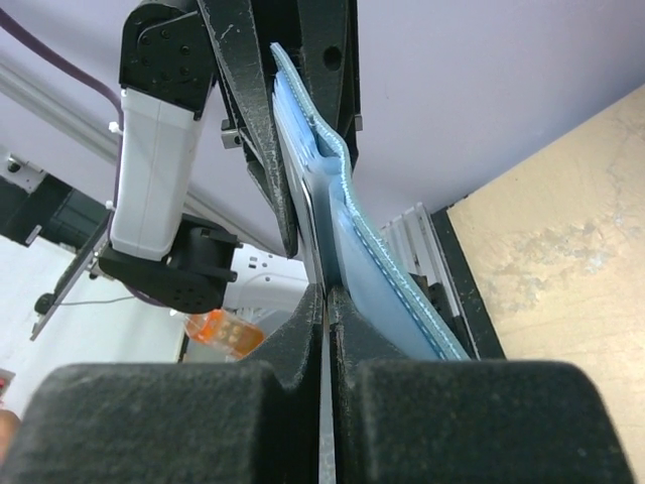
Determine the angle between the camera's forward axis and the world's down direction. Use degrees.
59
